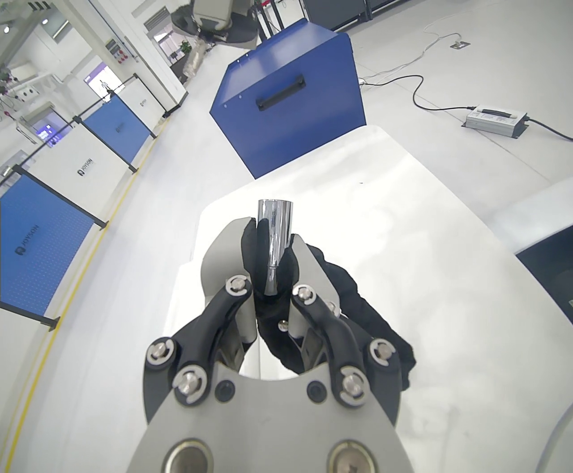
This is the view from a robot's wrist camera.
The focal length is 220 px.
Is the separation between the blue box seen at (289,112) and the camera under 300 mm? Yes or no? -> No
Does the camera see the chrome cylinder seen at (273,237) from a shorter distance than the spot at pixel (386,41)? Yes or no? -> Yes
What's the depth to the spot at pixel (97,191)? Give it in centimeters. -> 311.6 cm
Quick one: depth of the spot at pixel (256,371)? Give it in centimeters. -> 33.9 cm
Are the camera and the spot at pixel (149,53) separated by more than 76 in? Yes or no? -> Yes
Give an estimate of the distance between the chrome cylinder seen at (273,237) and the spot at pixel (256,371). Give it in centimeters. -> 30.7 cm
